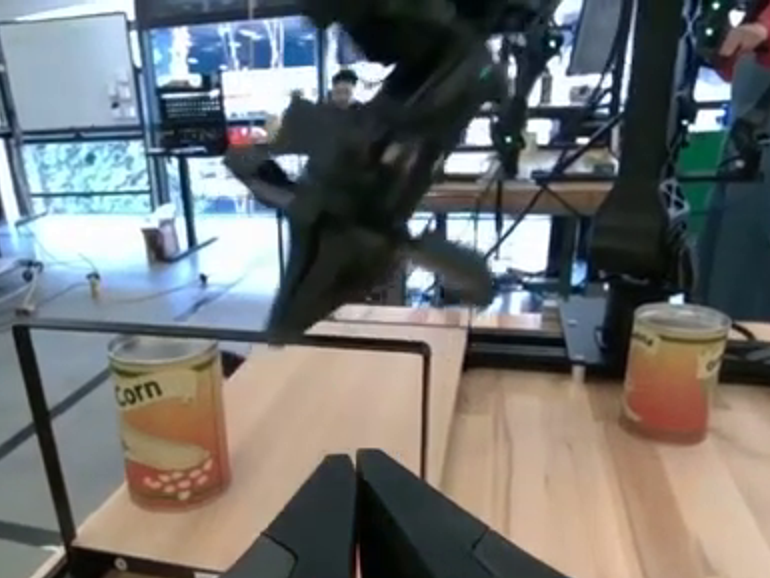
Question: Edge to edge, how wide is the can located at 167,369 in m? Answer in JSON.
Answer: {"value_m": 0.061}

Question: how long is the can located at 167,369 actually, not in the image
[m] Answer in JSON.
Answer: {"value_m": 0.103}

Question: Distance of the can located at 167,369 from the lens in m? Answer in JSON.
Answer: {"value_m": 0.363}

